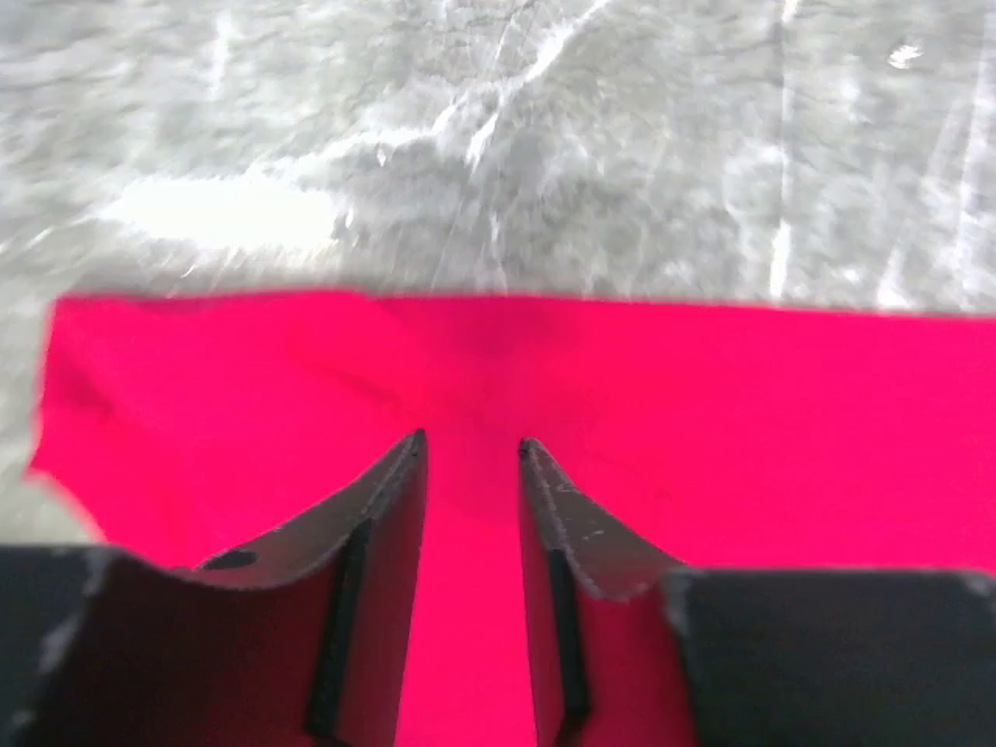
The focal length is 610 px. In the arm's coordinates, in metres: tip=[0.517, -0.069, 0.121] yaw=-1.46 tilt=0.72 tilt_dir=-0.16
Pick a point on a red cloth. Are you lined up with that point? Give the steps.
Red cloth: pixel (752, 436)
Going straight down, the gripper lands at: (426, 372)
Gap right in the picture ≈ 0.152 m
Gap up in the picture ≈ -0.035 m
Picture right, in the arm's axes = (cos(yaw), sin(yaw)) = (cos(-1.46), sin(-1.46)) = (0.111, -0.994)
Picture up, in the arm's axes = (-sin(yaw), cos(yaw)) = (0.994, 0.111)
Move = gap right * picture right + gap up * picture up = 0.152 * (0.111, -0.994) + (-0.035) * (0.994, 0.111) = (-0.018, -0.155) m
Goal = tip + move = (0.517, -0.069) + (-0.018, -0.155) = (0.499, -0.224) m
Distance to move = sqrt((-0.018)^2 + (-0.155)^2) = 0.156 m
Lined up (within 0.02 m)? 0.156 >= 0.02, so no
